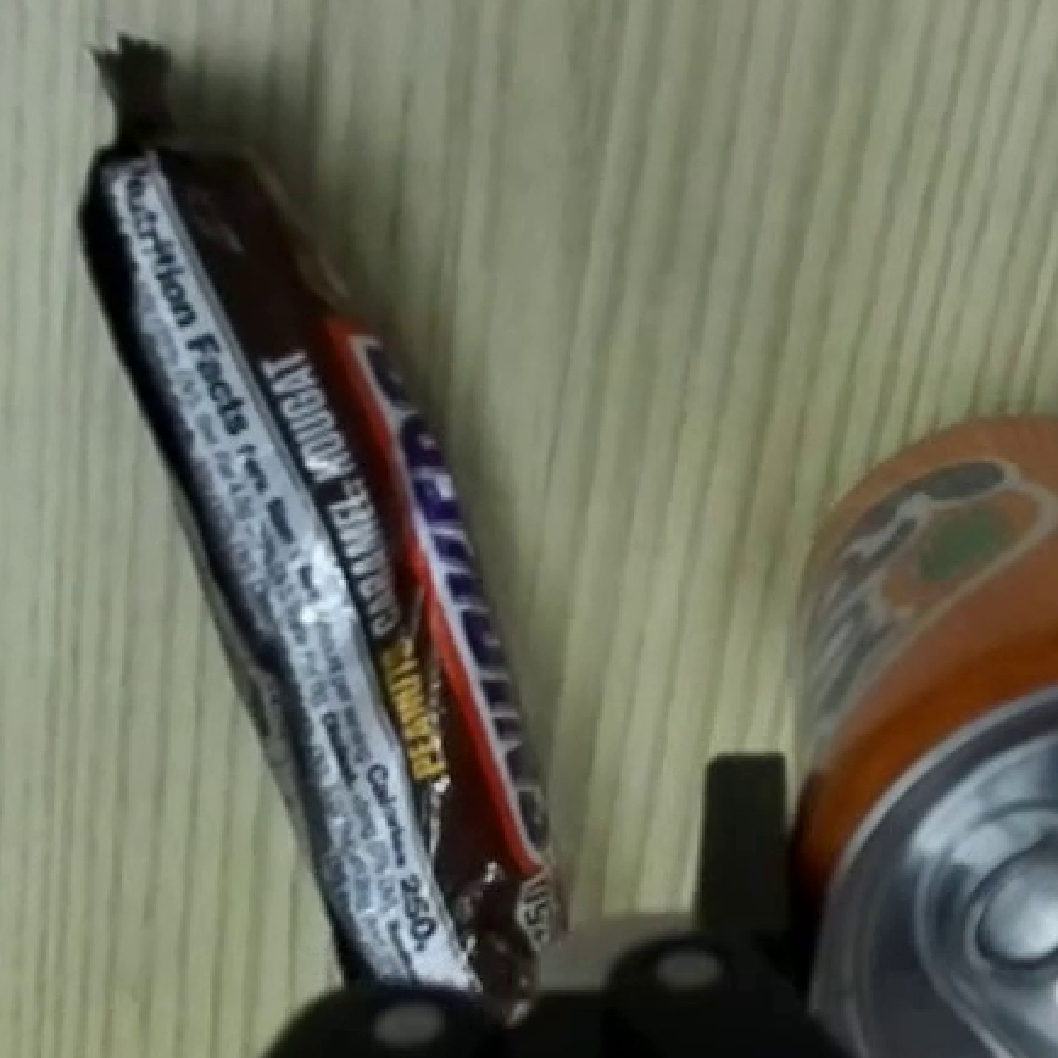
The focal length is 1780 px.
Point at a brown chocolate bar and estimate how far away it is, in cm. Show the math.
Pixel: (318, 498)
Endpoints: (201, 566), (450, 475)
Apparent size = √((450 − 201)² + (566 − 475)²) = 265 px
Real size ≈ 3.3 cm
Depth = focal length × real size / apparent size = 1780 × 3.3 / 265 = 22.2 cm
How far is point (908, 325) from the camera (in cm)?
23.6
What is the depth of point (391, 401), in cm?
22.5
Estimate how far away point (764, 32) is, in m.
0.23
